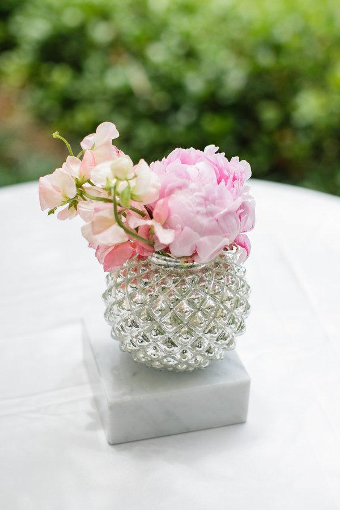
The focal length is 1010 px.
**What's the additional depth of the point at (76, 355) compared with the green stem seen at (122, 224)?
A) 179 millimetres
B) 106 millimetres**
A

**Tell me the distance from the viewpoint to the textured glass vase seen at (178, 310).
A) 381 millimetres
B) 758 millimetres**
B

**distance from camera to the vase rim?
A) 753 millimetres
B) 1463 millimetres**
A

